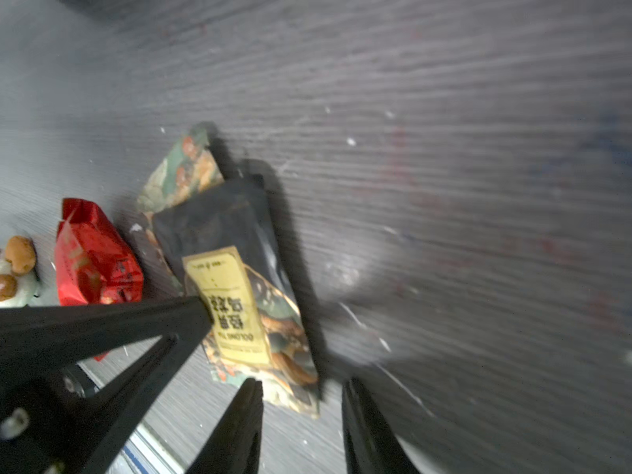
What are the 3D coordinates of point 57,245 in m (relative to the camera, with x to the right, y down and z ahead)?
(-0.151, 0.005, 0.152)

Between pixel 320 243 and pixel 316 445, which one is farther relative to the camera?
pixel 316 445

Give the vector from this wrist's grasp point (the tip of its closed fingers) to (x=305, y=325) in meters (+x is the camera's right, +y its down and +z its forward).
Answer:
(-0.003, -0.019, 0.007)

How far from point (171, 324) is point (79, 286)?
8.1 centimetres

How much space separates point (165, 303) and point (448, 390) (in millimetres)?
105

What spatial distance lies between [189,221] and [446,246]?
0.090 m

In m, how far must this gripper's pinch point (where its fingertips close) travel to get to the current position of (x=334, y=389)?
0.012

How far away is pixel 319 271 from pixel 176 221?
6.1 centimetres

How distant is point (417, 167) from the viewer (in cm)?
6.6

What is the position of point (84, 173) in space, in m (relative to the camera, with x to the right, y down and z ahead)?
(-0.154, -0.040, 0.174)

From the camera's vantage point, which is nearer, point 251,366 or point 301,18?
point 301,18

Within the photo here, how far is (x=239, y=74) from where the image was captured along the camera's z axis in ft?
0.283

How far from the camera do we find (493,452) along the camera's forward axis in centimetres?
7.5

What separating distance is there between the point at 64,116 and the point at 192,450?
0.774 feet

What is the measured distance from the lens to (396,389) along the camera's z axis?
87 millimetres

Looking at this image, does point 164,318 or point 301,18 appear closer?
point 301,18

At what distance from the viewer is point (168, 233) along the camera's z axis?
110 mm

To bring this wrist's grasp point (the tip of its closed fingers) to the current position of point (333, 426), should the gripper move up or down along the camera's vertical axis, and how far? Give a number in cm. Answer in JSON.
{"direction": "down", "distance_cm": 2.1}

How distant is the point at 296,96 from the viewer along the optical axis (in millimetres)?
78

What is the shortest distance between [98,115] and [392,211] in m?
0.165

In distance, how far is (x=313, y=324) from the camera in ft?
0.326

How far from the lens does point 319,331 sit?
0.099 meters

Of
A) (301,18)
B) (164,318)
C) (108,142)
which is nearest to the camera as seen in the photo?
(301,18)

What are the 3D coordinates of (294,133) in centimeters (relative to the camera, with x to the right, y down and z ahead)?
(-0.7, -2.9, 8.1)

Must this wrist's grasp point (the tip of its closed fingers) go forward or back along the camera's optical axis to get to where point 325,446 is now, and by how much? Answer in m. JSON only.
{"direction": "forward", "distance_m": 0.019}

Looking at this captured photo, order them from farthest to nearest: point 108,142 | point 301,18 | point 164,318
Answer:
point 108,142, point 164,318, point 301,18

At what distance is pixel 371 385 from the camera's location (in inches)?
3.63
